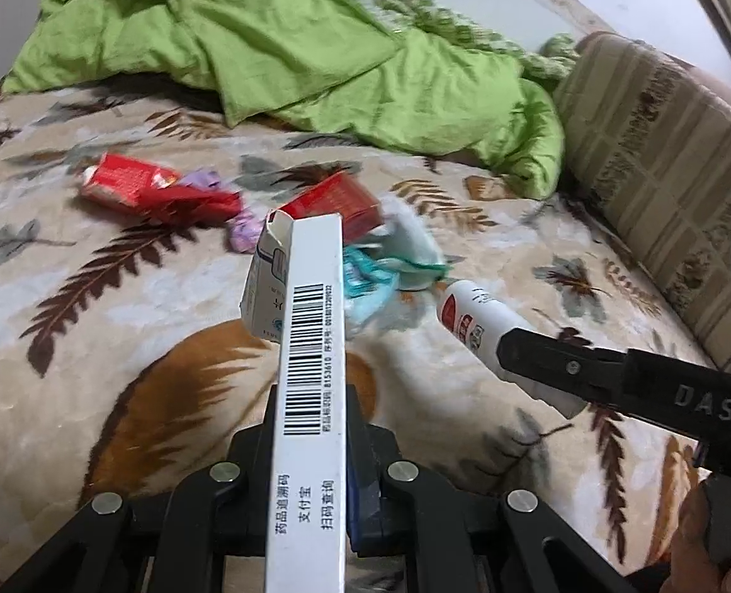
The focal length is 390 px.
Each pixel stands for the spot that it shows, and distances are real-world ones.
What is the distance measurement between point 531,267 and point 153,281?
0.395 m

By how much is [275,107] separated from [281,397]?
0.542 m

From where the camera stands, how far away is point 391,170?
533mm

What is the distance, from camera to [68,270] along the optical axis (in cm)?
20.1

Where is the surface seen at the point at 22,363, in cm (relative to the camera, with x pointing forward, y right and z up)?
(14.1, -17.7, -3.6)

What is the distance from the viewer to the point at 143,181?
0.280m

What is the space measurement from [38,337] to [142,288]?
0.076 m

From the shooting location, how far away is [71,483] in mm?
113

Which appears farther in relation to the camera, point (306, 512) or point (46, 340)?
point (46, 340)

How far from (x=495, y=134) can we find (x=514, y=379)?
2.333ft

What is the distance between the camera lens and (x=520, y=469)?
0.204 m

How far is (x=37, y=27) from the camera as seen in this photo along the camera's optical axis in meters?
0.392

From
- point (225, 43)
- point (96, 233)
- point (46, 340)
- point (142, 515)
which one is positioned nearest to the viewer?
point (142, 515)

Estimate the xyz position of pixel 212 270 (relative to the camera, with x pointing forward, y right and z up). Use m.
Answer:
(0.257, -0.107, 0.018)

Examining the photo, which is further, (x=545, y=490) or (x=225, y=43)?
(x=225, y=43)

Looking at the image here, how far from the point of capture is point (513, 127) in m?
0.730

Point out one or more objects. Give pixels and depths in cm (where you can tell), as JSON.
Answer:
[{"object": "striped cushion", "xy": [655, 154]}, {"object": "flat white carton", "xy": [308, 412], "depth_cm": 7.3}]

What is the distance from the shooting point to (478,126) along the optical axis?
656 mm
